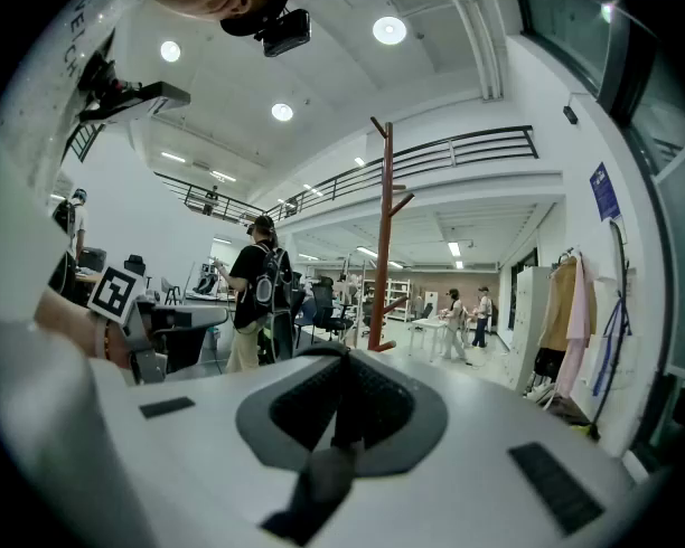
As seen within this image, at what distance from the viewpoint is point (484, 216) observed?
8.563 ft

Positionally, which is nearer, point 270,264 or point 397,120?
point 270,264

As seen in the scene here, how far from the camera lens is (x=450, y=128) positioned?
2188mm

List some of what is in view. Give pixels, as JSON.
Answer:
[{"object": "dark strap", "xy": [328, 475]}]

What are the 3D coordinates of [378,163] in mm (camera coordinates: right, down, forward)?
(778, -2347, 3161)

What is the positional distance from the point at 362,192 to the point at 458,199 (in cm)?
170.6

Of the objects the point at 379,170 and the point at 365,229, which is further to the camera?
the point at 365,229

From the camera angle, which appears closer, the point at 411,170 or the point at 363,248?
the point at 411,170

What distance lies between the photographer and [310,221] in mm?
4002

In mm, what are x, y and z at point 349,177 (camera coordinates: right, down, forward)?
(174, -2314, 3686)

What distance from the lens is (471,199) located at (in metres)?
1.884

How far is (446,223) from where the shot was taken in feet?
10.660

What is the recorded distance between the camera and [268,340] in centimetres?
170.8

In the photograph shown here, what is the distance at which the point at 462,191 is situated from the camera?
76.34 inches

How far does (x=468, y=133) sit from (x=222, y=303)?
4.560m

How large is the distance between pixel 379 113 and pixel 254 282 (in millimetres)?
4555

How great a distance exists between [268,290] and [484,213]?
368.4 centimetres

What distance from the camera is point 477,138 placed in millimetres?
1858
